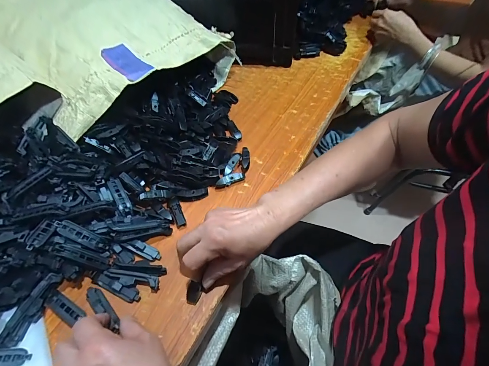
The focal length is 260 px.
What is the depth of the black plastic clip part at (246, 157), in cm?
46.8
